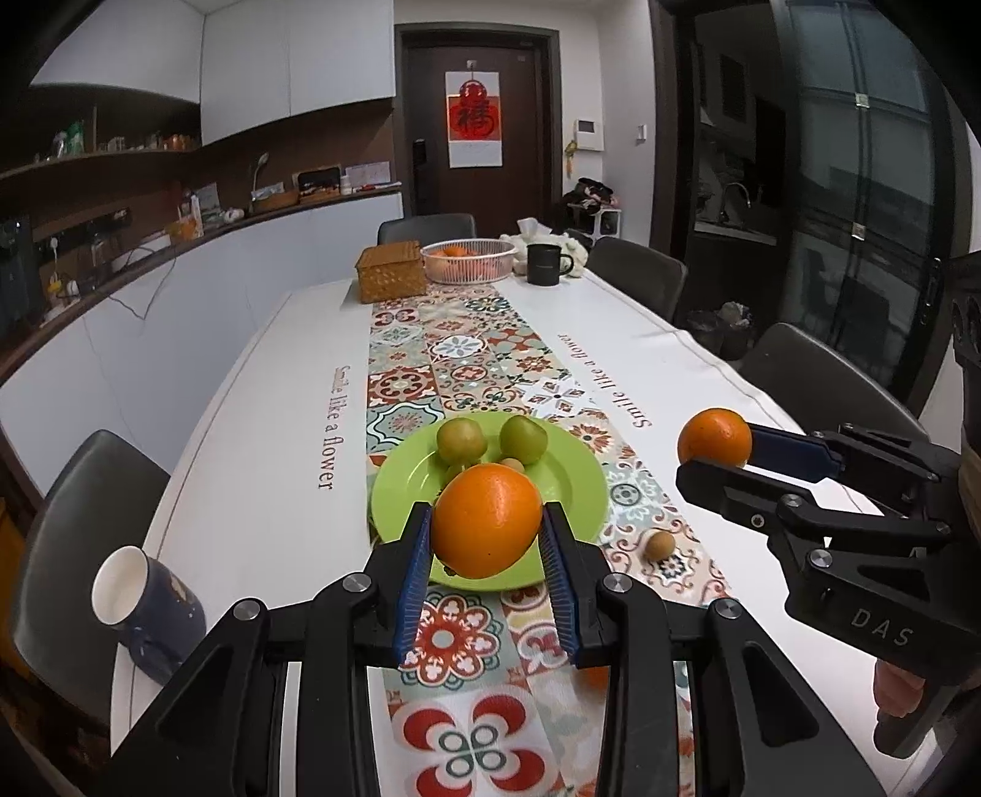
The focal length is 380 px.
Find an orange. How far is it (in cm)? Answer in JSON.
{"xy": [488, 513], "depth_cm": 10.2}
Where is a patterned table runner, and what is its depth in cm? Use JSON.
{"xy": [492, 709], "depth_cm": 19.9}
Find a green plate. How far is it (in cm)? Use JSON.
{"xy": [570, 477], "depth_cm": 36.0}
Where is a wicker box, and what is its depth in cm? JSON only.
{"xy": [390, 270], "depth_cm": 80.2}
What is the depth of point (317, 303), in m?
0.879
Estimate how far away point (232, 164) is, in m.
1.388
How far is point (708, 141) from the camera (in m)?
1.790
